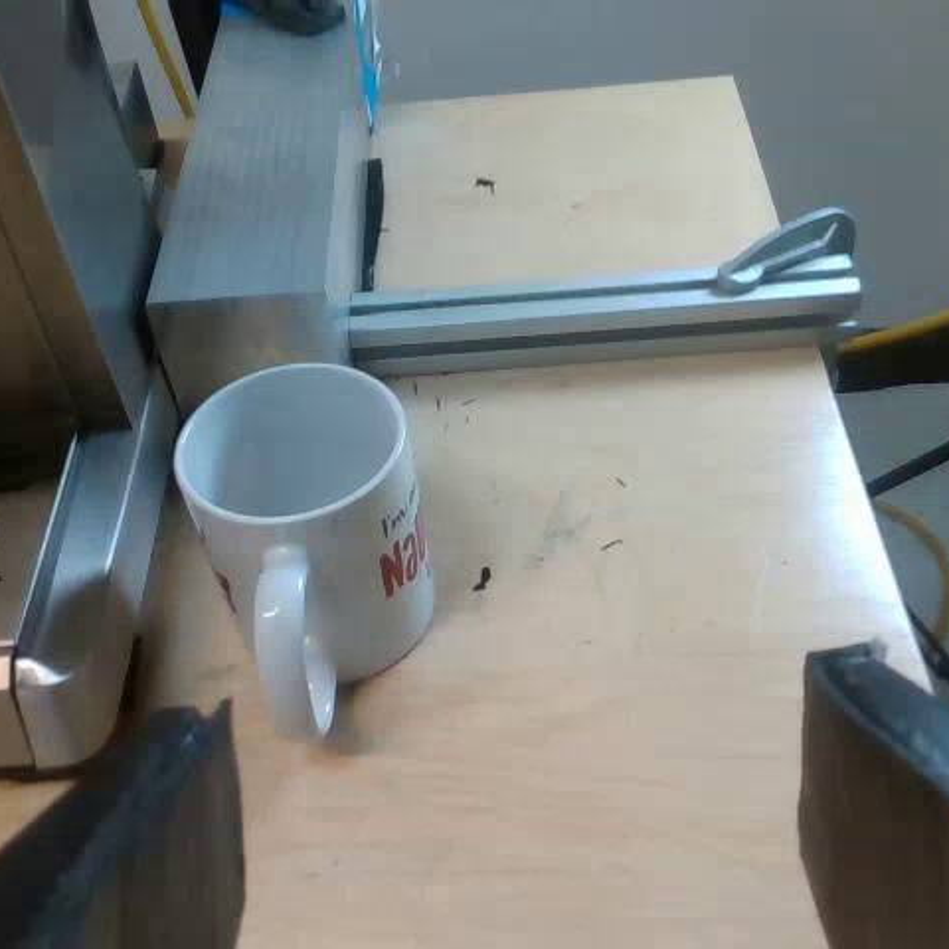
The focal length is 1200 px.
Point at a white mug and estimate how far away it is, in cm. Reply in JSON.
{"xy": [315, 534], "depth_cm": 40.1}
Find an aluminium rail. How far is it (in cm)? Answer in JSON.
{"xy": [603, 309], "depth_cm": 56.1}
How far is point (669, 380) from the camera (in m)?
0.569
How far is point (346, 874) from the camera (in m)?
0.409
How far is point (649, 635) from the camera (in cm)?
46.8
